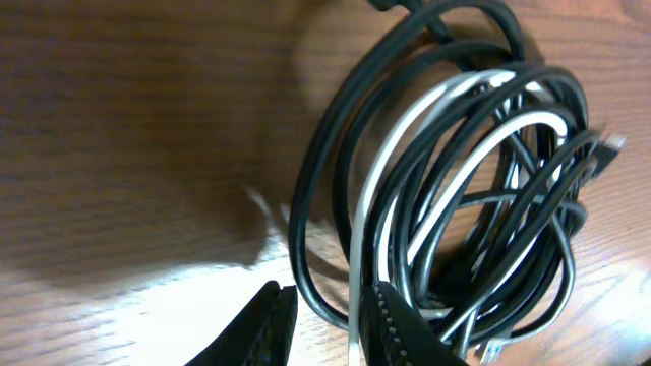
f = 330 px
<question>Kindly provide the distance between the spot at (x=178, y=310) and the spot at (x=428, y=188). Measure in centimeters. Tell me briefly.</question>
<answer>Looks like 8.3cm.</answer>
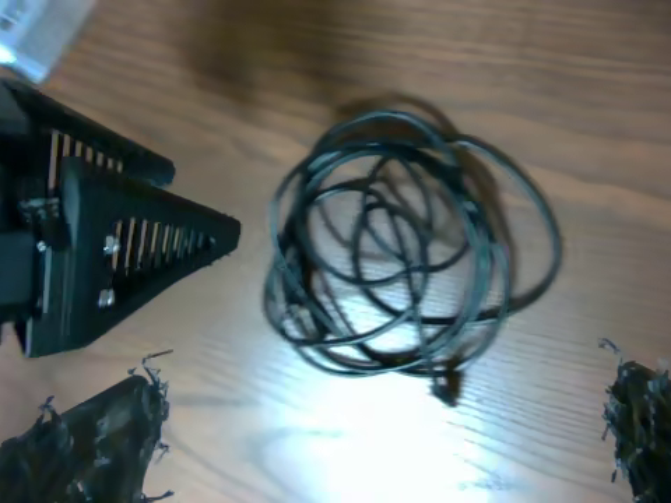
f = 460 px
<question>Kindly provide the distance between the spot at (x=488, y=305) and the spot at (x=529, y=348). Measure in centimeters. Tell me briefly.</question>
<answer>Looks like 3.7cm.</answer>
